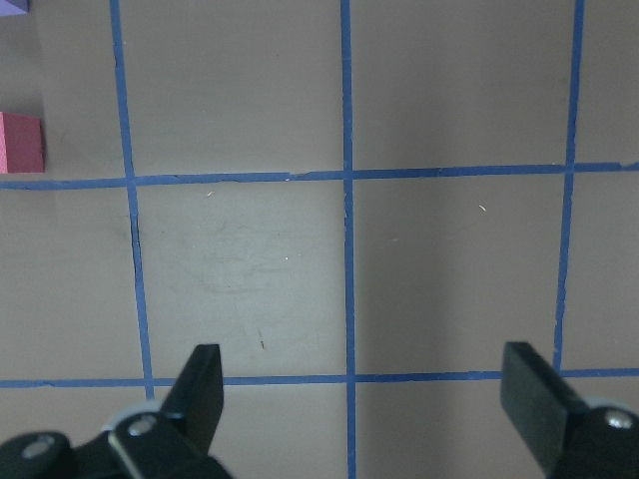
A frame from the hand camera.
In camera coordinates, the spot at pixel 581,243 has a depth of 52cm.
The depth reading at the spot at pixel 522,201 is 51cm.
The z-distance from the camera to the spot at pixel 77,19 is 49cm.
